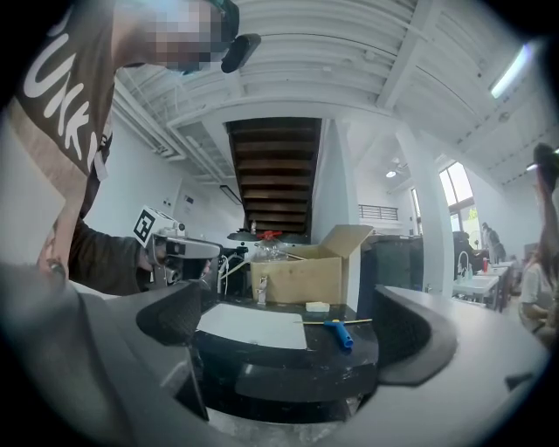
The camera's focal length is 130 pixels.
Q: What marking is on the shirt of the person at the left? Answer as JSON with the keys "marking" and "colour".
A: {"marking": "large lettering", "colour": "white"}
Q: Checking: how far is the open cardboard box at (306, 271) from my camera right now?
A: The open cardboard box at (306, 271) sits about 70.6cm away.
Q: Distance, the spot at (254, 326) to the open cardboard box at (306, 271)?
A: My estimate is 38.8cm.
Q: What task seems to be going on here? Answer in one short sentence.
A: The gripper seems to be set up to handle items on a dark tabletop, though it isn't clearly holding anything yet.
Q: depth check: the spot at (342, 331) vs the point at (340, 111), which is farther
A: It would be the point at (340, 111).
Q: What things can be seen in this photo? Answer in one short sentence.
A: There is an open cardboard box, a flat white sheet, a blue-handled tool, a staircase seen from below, a person in a dark shirt, and the gripper's dark jaws.
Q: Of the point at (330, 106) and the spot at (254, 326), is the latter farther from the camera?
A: No
